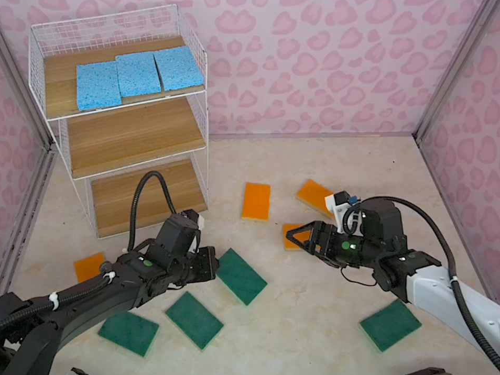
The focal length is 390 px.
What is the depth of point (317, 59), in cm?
106.5
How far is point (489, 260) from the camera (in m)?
0.981
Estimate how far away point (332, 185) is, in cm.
111.5
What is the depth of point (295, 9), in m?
0.960
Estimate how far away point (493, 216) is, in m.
0.967
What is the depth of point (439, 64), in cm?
107.5
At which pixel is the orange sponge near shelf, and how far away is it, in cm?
(256, 198), 107.3 cm
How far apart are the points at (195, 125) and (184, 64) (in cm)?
17.3
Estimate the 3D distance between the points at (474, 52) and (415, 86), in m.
0.161
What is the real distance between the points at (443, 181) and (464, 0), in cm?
50.5
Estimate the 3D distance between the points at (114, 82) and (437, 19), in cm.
81.2
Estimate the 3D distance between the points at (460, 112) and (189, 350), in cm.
94.1
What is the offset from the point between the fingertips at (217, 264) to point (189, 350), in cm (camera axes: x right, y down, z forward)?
-6.1, 17.4, -3.8
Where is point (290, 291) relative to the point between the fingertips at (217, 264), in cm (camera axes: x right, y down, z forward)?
17.0, 7.5, 4.1
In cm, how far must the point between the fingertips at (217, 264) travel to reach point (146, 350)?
23.1
